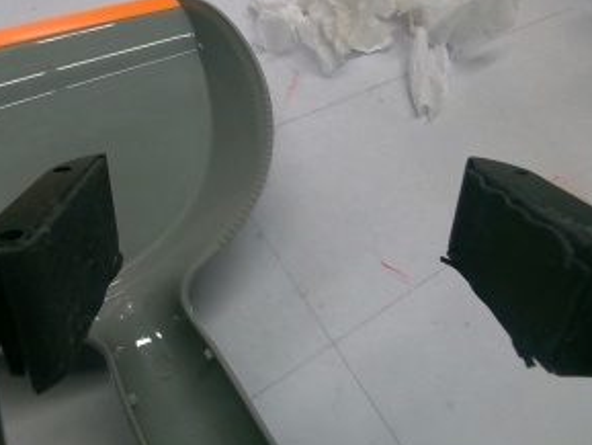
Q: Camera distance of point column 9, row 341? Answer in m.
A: 0.066
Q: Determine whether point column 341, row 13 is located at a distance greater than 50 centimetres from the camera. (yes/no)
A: no
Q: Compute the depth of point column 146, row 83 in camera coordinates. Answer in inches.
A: 7.6
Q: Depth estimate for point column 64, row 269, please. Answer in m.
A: 0.073
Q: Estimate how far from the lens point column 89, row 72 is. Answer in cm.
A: 18.7
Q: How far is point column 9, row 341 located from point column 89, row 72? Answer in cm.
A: 15.4
